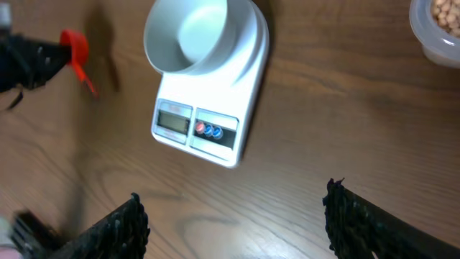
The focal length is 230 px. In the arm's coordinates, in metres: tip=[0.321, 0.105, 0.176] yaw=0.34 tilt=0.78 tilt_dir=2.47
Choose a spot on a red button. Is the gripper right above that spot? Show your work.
Red button: pixel (200, 125)
Going straight down, the gripper lands at: (306, 192)
Error right in the picture ≈ -0.130 m
Error up in the picture ≈ 0.083 m
Picture right, in the arm's axes = (cos(yaw), sin(yaw)) = (cos(0.34), sin(0.34)) = (0.943, 0.333)
Picture up, in the arm's axes = (-sin(yaw), cos(yaw)) = (-0.333, 0.943)
Move = error right * picture right + error up * picture up = -0.130 * (0.943, 0.333) + 0.083 * (-0.333, 0.943) = (-0.150, 0.035) m
Target = tip + move = (0.321, 0.105) + (-0.150, 0.035) = (0.171, 0.140) m
Distance to move = sqrt((-0.150)^2 + 0.035^2) = 0.154 m
Lined up (within 0.02 m)? 0.154 >= 0.02, so no
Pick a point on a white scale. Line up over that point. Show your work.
White scale: pixel (205, 101)
Going straight down, the gripper lands at: (306, 192)
Error right in the picture ≈ -0.119 m
Error up in the picture ≈ 0.113 m
Picture right, in the arm's axes = (cos(yaw), sin(yaw)) = (cos(0.34), sin(0.34)) = (0.943, 0.333)
Picture up, in the arm's axes = (-sin(yaw), cos(yaw)) = (-0.333, 0.943)
Move = error right * picture right + error up * picture up = -0.119 * (0.943, 0.333) + 0.113 * (-0.333, 0.943) = (-0.150, 0.067) m
Target = tip + move = (0.321, 0.105) + (-0.150, 0.067) = (0.171, 0.172) m
Distance to move = sqrt((-0.150)^2 + 0.067^2) = 0.164 m
Lined up before the move (within 0.02 m)? 0.164 >= 0.02, so no
